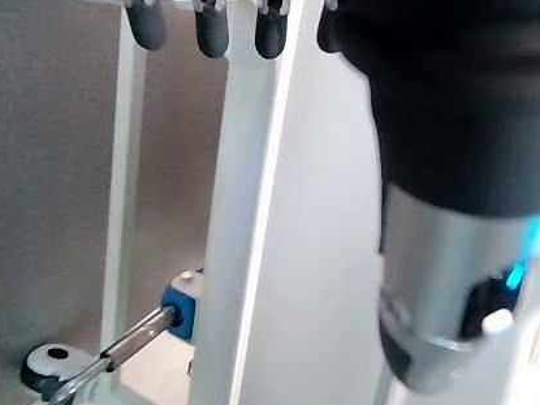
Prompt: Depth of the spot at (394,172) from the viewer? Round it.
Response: 7 cm.

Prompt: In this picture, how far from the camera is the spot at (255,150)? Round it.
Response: 31 cm.

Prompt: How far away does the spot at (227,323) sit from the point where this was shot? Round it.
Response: 37 cm.

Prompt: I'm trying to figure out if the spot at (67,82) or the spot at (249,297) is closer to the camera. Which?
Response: The spot at (249,297).

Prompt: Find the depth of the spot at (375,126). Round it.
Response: 7 cm.

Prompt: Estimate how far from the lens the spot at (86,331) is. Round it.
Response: 80 cm.

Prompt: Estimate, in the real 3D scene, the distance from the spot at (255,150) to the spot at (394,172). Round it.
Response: 24 cm.

